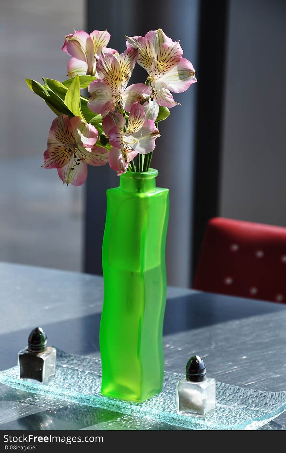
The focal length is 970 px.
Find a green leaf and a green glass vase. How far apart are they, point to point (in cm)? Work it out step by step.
Green leaf: at (49, 98), depth ≈ 84.8 cm
Green glass vase: at (134, 288), depth ≈ 88.9 cm
Offset in the image plane ≈ 18.5 cm
Depth offset = 88.9 - 84.8 = 4.1 cm
Straight-line distance = √(offset in the image plane² + depth offset²) = √(18.5² + 4.1²) = 18.9 cm
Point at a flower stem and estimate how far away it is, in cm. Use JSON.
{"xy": [150, 154], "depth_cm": 89.2}
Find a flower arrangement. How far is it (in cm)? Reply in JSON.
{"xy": [111, 102], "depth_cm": 84.1}
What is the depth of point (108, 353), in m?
0.907
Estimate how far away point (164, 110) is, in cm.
88.0
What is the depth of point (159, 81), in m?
0.858
